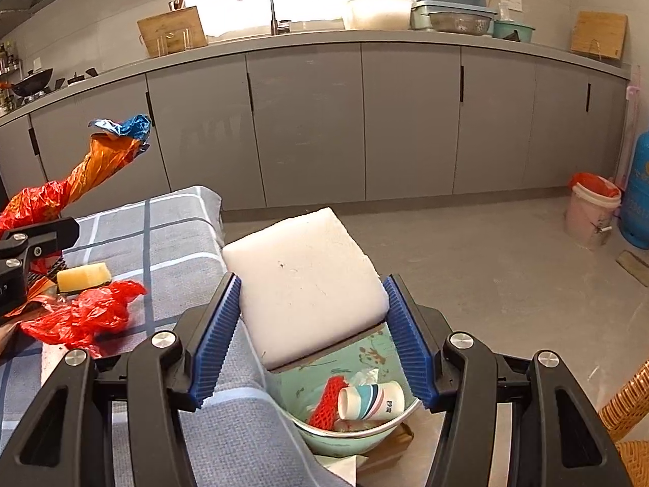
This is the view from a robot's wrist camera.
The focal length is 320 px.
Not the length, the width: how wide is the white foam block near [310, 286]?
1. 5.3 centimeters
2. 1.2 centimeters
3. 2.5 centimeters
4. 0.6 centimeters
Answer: 1. 5.3 centimeters
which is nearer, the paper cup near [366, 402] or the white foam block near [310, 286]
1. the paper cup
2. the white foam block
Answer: 2. the white foam block
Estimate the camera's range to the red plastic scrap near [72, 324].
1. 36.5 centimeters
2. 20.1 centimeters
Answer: 2. 20.1 centimeters
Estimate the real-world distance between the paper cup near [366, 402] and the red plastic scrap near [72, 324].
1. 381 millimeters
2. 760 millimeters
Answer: 1. 381 millimeters
